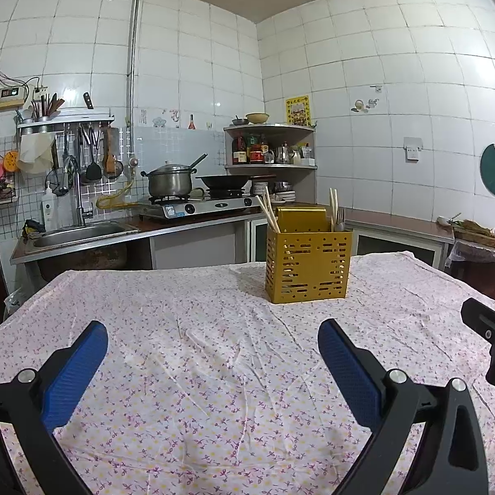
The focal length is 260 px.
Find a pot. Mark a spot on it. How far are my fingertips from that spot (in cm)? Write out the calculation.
Where the fingertips would meet: pixel (210, 318), depth ≈ 13.1 cm
Pot: pixel (168, 180), depth ≈ 131.1 cm
Ahead = object depth - fingertip depth = 131.1 - 13.1 = 118.0 cm
Right of the fingertips ≈ -22.6 cm
Down from the fingertips ≈ -41.0 cm
Distance = √(ahead² + right² + down²) = √(118.0² + (-22.6)² + (-41.0)²) = 126.9 cm
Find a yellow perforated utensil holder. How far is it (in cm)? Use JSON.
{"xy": [306, 264], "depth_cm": 43.0}
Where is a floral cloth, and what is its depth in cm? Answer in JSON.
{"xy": [212, 412], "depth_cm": 22.3}
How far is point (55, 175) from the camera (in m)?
1.231
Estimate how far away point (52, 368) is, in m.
0.068
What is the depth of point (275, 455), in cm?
16.6
